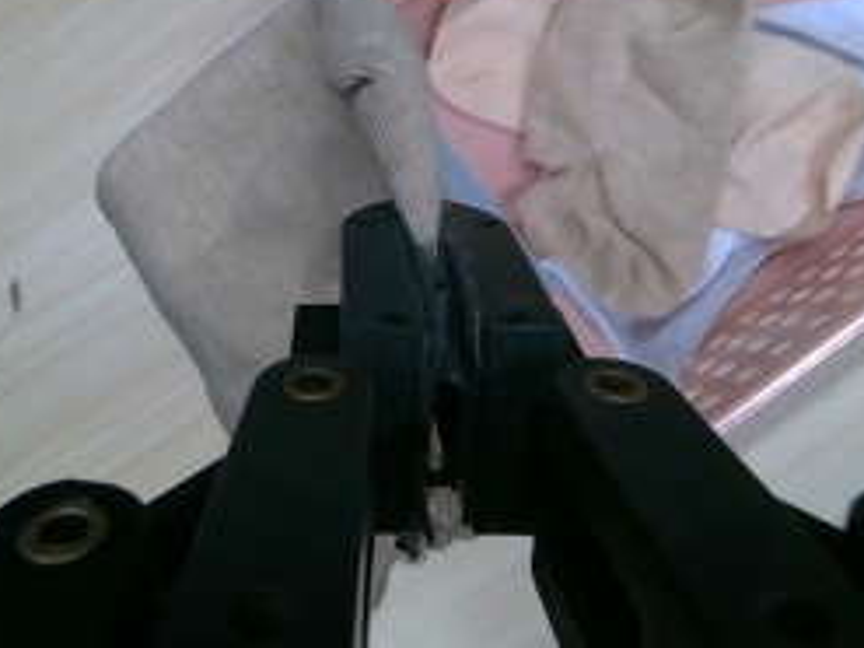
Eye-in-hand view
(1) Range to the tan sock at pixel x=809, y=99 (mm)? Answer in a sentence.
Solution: Along the camera's viewing axis, the tan sock at pixel x=809, y=99 is 306 mm out.
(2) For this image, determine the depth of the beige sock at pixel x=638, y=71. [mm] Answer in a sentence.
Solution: The beige sock at pixel x=638, y=71 lies at roughly 319 mm from the camera.
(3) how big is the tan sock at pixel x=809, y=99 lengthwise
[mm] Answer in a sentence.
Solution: The object referred to as the tan sock at pixel x=809, y=99 is roughly 76 mm long.
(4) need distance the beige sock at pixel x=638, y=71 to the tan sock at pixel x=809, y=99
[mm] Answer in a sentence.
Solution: Between the beige sock at pixel x=638, y=71 and the tan sock at pixel x=809, y=99, the distance is 68 mm.
